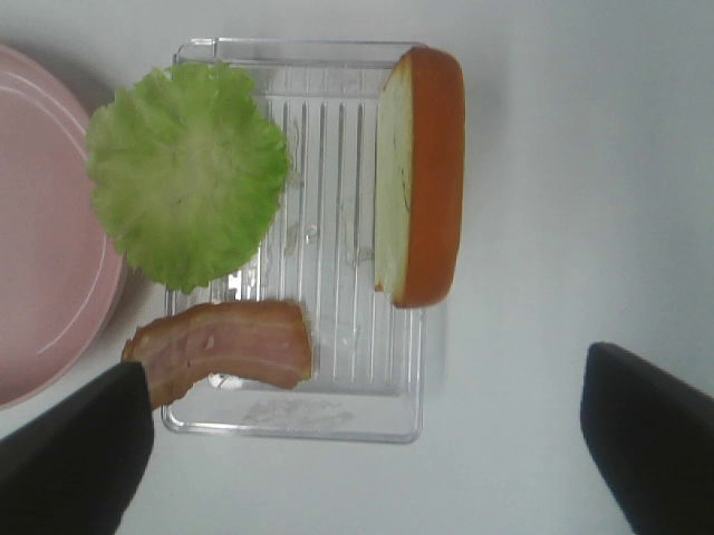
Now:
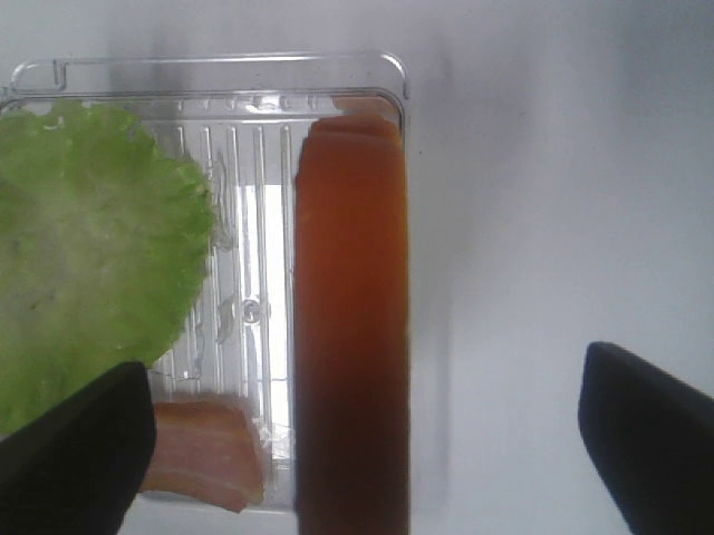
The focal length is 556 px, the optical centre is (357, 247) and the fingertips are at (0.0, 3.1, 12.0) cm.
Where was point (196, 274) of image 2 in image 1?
[272, 206]
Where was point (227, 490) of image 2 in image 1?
[283, 371]
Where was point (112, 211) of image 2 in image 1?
[226, 149]
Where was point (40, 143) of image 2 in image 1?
[203, 87]
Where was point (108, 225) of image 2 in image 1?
[223, 159]
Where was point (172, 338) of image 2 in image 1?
[251, 252]
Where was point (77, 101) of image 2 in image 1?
[228, 63]
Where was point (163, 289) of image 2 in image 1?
[249, 213]
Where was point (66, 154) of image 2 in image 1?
[213, 99]
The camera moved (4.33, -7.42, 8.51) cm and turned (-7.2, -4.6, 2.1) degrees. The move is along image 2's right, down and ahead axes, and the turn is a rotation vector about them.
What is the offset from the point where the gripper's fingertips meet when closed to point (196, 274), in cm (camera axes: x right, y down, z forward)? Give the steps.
Same point in image 1: (272, 206)
Lens distortion: small
Corrected for the turn = (272, 206) rotated by (7.2, 4.6, -2.1) degrees = (313, 138)
Disparity in y = 138 - 274 = -136 px
Pixels from centre = 138 - 247 = -109 px
Depth = (focal length * move down - pixels from centre * move ahead) / disparity = (556 * (-7.42) - (-109) * 8.51) / (-136) = (-4125.52 - (-927.59)) / (-136) = -3197.93 / (-136) = 23.5 cm
Right of the camera = (x - centre x) * depth / focal length = (196 - 357) * 23.5 / 556 = -6.8 cm
Down from the camera = (y - centre y) * depth / focal length = (274 - 247) * 23.5 / 556 = 1.1 cm
Offset = (right, down, depth) - fingertips = (-6.8, 1.1, 23.5) - (0.0, 3.1, 12.0) = (-6.8, -2.0, 11.5) cm
Would the fingertips close on that exact spot? no
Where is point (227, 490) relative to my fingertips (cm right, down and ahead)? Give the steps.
Same point in image 1: (283, 371)
Lens distortion: small
Corrected for the turn = (283, 371) rotated by (7.2, 4.6, -2.1) degrees = (332, 300)
Disparity in y = 300 - 490 = -190 px
Pixels from centre = 300 - 247 = 53 px
Depth = (focal length * move down - pixels from centre * move ahead) / disparity = (556 * (-7.42) - 53 * 8.51) / (-190) = (-4125.52 - 451.03) / (-190) = -4576.55 / (-190) = 24.1 cm
Right of the camera = (x - centre x) * depth / focal length = (227 - 357) * 24.1 / 556 = -5.6 cm
Down from the camera = (y - centre y) * depth / focal length = (490 - 247) * 24.1 / 556 = 10.5 cm
Offset = (right, down, depth) - fingertips = (-5.6, 10.5, 24.1) - (0.0, 3.1, 12.0) = (-5.6, 7.4, 12.1) cm
Would the fingertips close on that exact spot? no
